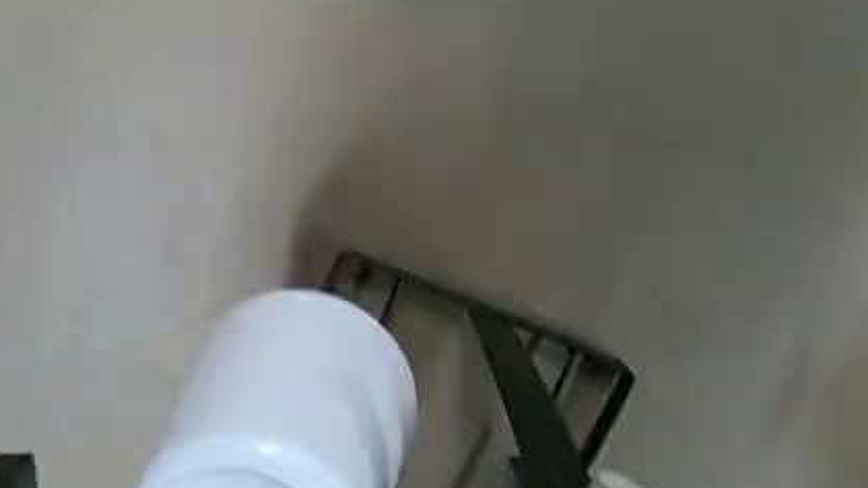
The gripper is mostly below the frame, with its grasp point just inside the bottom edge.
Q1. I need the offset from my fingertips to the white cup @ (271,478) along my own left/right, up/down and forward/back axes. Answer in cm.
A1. 0.2 cm to the left / 0.7 cm down / 1.3 cm forward

